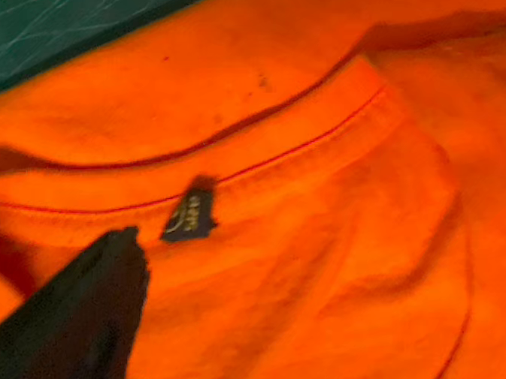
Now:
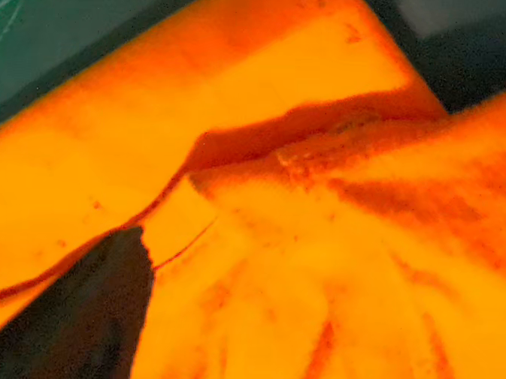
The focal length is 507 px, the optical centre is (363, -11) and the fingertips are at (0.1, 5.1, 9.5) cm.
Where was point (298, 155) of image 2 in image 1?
[457, 44]
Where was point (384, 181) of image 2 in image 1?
out of view
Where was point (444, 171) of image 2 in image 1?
out of view
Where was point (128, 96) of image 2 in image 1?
out of view
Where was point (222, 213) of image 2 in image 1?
[389, 84]
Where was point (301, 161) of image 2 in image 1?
[461, 48]
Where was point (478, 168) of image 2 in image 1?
out of view
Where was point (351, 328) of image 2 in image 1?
[478, 204]
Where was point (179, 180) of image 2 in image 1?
[347, 61]
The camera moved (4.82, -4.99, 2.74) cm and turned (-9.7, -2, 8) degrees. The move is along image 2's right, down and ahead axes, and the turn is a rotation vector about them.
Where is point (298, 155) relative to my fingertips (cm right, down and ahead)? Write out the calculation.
In image 1: (457, 44)
Lens distortion: small
With the camera's turn undone = (457, 44) rotated by (9.7, 2, -8) degrees = (476, -57)
Parallax in y = -57 - 155 = -212 px
Pixels from centre = -57 - (-11) = -46 px
Depth = (focal length × move down - pixels from centre × move ahead) / parallax = (507 × (-4.99) - (-46) × 2.74) / (-212) = (-2529.93 - (-126.04)) / (-212) = -2403.89 / (-212) = 11.3 cm
Right of the camera ≈ -1.5 cm
Down from the camera ≈ 3.5 cm
From the fingertips = (right, down, depth) - fingertips = (-1.5, 3.5, 11.3) - (0.1, 5.1, 9.5) = (-1.6, -1.6, 1.8) cm
Between the fingers? no
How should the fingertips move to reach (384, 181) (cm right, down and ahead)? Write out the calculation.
In image 1: out of view, so can't triangulate
Estimated depth ≈ 11.9 cm
Right of the camera ≈ 0.5 cm
Down from the camera ≈ 4.2 cm
From the fingertips = (right, down, depth) - fingertips = (0.5, 4.2, 11.9) - (0.1, 5.1, 9.5) = (0.4, -0.9, 2.4) cm
Between the fingers? no
